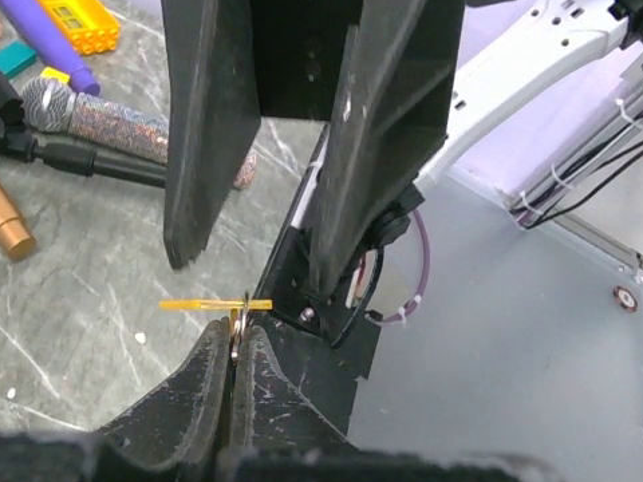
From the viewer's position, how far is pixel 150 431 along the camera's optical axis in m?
0.077

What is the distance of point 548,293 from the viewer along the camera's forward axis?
29.71 inches

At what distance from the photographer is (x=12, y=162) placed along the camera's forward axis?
1.635 feet

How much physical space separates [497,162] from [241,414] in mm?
778

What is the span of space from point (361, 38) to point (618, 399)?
2.264ft

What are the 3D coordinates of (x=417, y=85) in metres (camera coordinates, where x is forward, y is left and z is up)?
(0.162, -0.026, 0.042)

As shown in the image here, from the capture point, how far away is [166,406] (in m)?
0.088

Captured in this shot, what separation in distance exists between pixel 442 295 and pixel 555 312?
173 mm

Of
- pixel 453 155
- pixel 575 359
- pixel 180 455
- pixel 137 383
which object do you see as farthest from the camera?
pixel 575 359

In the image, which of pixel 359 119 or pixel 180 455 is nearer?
pixel 180 455

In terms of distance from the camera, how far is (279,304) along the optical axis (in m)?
0.536

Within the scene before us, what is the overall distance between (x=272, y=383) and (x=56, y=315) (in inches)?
15.42

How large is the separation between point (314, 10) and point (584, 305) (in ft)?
2.321

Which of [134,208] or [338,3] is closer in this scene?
[338,3]

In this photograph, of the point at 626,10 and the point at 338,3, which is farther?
the point at 626,10

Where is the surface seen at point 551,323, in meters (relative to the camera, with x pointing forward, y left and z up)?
(0.719, -0.274, -0.100)

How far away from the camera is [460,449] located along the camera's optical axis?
0.538 m

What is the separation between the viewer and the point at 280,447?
0.243 ft

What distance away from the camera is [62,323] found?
43.3 centimetres

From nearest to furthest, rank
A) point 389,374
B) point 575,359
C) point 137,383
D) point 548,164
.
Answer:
point 137,383 < point 389,374 < point 575,359 < point 548,164

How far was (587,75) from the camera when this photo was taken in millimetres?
719

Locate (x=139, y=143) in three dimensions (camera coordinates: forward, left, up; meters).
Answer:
(0.552, 0.177, 0.094)

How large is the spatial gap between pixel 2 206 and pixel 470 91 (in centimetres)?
38.1
